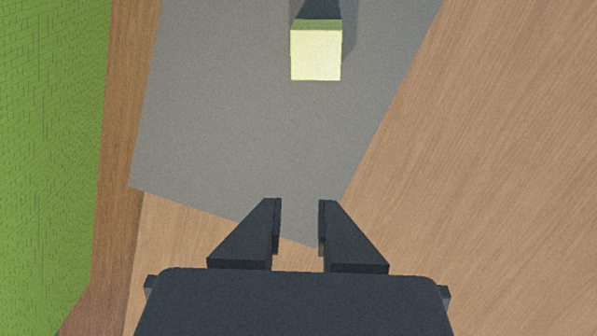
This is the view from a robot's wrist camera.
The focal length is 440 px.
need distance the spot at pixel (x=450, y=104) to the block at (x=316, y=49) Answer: about 17.9 cm
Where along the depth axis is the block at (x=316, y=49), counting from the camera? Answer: about 44.2 cm
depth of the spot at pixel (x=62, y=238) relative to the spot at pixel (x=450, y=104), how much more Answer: about 77.0 cm
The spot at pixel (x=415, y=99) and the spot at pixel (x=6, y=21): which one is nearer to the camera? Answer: the spot at pixel (x=415, y=99)
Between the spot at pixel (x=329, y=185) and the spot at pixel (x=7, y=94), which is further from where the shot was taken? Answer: the spot at pixel (x=7, y=94)
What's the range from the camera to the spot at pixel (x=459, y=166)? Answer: about 55.3 cm
